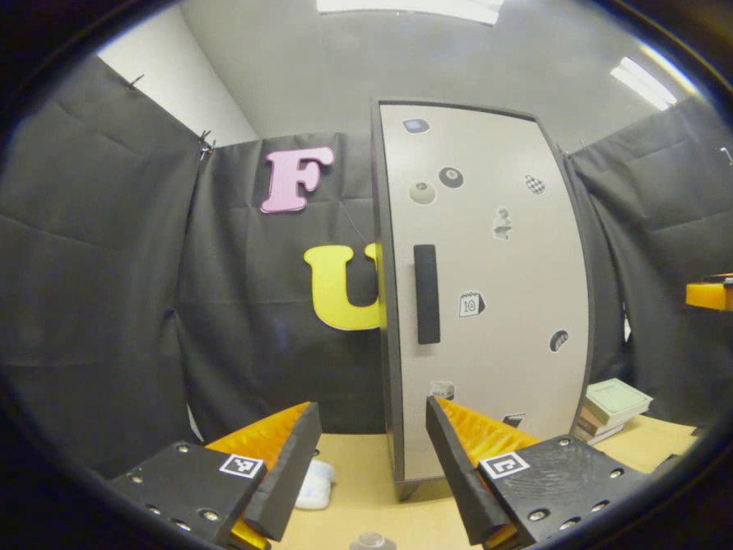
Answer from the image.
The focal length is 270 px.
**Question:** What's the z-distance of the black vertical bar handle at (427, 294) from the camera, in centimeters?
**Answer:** 34.0 cm

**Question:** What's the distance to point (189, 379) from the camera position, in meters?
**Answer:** 0.785 m

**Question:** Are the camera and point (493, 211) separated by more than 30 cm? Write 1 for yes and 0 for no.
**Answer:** 1

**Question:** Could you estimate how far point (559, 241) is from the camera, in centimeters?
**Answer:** 35.7 cm

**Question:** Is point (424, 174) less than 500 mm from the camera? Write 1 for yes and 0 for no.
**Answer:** 1

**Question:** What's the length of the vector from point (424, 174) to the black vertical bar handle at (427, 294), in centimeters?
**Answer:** 21.8 cm

